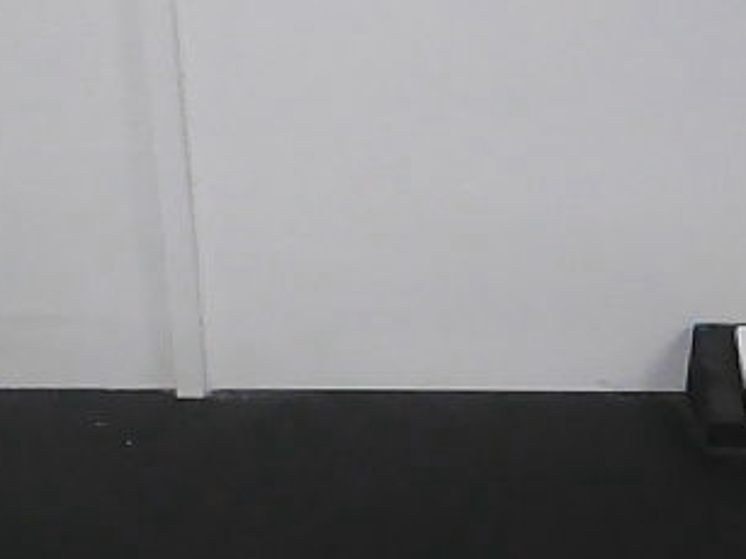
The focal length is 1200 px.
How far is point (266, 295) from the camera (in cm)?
101.7
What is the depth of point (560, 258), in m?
0.997
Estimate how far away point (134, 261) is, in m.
1.007
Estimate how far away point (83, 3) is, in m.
0.921
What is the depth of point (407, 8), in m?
0.913
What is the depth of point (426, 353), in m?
1.042
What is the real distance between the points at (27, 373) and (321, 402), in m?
0.262
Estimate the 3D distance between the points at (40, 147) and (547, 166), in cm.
41.1
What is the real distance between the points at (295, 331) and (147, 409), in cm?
14.5
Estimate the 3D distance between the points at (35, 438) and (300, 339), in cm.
23.7
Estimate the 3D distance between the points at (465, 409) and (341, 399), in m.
0.109
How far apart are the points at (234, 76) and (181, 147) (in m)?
0.071
